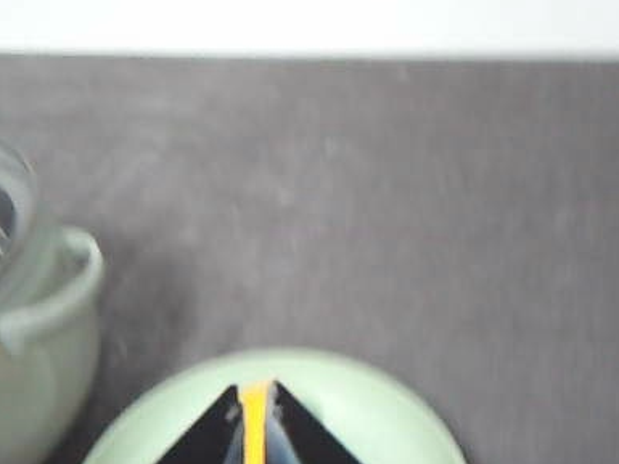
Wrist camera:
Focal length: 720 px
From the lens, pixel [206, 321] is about 19 inches away.
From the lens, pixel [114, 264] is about 22 inches away.
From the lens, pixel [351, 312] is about 19 inches away.
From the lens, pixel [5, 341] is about 13 inches away.
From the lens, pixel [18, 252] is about 14 inches away.
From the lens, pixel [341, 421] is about 16 inches away.
